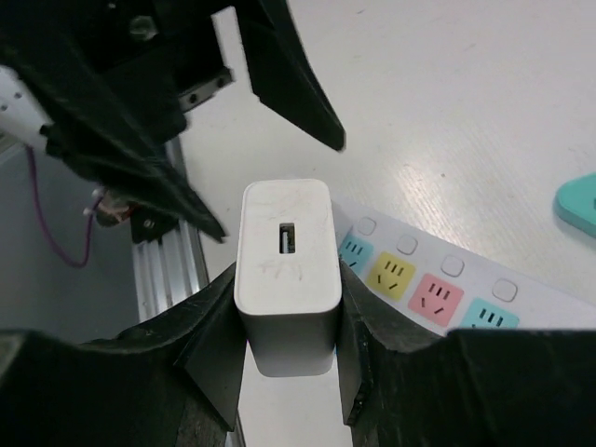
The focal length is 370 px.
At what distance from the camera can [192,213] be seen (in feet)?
0.515

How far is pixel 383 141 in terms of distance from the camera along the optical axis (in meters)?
0.407

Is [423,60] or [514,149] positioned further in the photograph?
[423,60]

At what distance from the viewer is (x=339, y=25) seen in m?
0.503

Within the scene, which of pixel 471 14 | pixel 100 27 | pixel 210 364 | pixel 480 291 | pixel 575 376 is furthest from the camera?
pixel 471 14

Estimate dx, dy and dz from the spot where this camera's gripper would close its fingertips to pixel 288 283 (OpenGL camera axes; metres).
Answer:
(0.000, 0.000, 0.042)

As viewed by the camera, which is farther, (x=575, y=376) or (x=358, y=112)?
(x=358, y=112)

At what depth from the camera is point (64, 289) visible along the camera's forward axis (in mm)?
521

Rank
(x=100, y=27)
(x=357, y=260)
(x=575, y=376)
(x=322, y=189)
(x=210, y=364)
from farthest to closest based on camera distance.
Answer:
(x=357, y=260) → (x=100, y=27) → (x=322, y=189) → (x=210, y=364) → (x=575, y=376)

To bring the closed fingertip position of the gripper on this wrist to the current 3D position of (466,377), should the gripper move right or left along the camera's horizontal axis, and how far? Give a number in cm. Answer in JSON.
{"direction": "right", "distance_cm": 2.0}

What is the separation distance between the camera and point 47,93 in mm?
136

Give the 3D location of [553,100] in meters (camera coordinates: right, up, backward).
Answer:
(0.240, 0.118, -0.349)

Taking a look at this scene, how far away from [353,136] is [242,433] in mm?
333

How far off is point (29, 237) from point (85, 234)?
13.8 centimetres

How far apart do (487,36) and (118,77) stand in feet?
1.313

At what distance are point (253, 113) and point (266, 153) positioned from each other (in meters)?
0.075

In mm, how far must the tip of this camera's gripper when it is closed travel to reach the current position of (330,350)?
37

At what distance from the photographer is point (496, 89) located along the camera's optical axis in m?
0.376

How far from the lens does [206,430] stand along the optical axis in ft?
0.267

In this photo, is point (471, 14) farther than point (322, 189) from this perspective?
Yes

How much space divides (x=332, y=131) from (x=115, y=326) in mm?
415

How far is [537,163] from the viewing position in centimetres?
33.4

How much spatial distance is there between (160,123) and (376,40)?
36.7 centimetres

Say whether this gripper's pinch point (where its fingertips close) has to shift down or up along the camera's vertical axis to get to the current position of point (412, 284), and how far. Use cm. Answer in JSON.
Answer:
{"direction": "down", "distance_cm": 3.5}

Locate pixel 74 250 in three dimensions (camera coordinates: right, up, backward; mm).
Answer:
(-347, -42, -545)

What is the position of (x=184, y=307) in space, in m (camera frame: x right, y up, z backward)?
(-0.031, -0.022, -0.092)

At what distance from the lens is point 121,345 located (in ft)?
0.209
